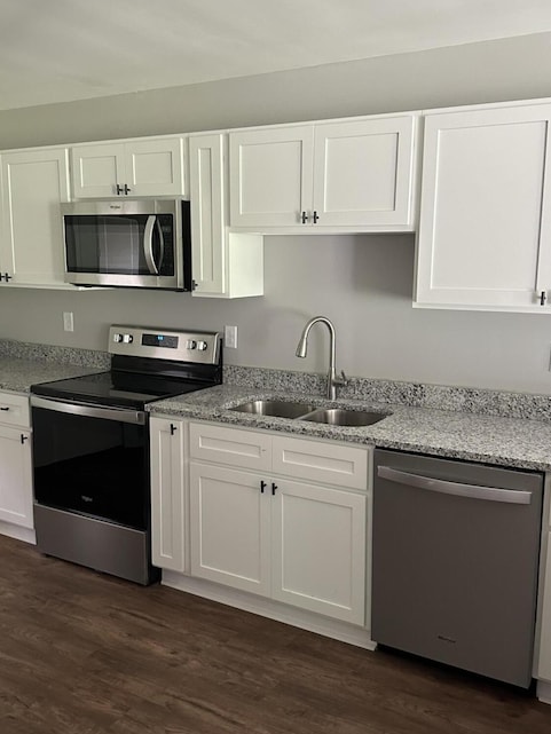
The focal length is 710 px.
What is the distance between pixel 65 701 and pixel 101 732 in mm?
241

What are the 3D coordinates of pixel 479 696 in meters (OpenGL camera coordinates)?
(0.73, -1.18, -2.52)

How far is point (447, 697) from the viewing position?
8.24 ft

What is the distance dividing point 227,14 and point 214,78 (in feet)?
3.16

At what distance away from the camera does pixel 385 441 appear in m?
2.60

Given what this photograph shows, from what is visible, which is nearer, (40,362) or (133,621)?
(133,621)

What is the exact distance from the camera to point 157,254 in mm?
3406

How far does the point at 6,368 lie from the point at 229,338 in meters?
1.46

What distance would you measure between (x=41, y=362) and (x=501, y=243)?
2.96 metres

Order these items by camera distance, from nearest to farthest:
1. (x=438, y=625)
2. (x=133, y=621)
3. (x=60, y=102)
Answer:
(x=438, y=625)
(x=133, y=621)
(x=60, y=102)

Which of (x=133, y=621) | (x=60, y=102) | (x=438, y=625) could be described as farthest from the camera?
(x=60, y=102)

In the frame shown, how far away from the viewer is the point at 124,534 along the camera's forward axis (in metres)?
3.36

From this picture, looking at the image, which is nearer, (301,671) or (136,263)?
(301,671)

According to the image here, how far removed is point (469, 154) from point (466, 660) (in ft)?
6.06

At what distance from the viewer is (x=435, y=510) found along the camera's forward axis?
251 centimetres

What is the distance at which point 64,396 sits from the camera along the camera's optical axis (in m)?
3.46

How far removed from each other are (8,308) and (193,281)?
181 cm

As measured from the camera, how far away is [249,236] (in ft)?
11.1

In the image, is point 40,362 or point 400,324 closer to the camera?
point 400,324

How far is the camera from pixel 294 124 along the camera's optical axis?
2.96 m

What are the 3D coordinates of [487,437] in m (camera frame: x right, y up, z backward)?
(0.78, -0.26, -2.58)

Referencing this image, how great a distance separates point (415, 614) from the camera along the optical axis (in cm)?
263

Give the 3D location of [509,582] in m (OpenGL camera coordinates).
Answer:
(0.80, -0.74, -2.41)
